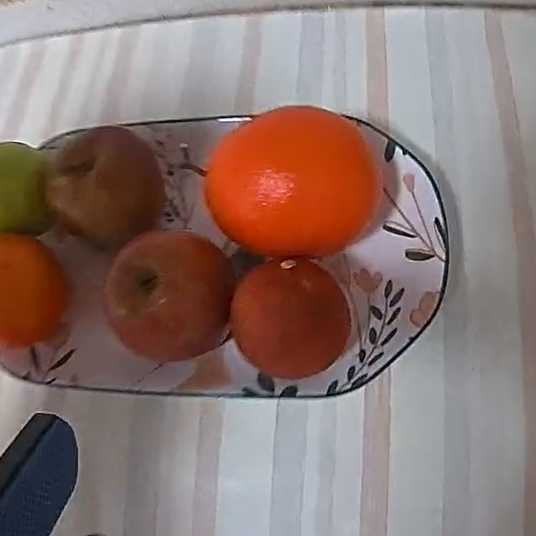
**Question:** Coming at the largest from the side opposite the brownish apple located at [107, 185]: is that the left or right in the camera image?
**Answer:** right

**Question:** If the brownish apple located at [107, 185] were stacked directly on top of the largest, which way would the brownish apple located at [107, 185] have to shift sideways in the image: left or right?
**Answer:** right

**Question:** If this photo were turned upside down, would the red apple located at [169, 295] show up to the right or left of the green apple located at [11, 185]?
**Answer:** left

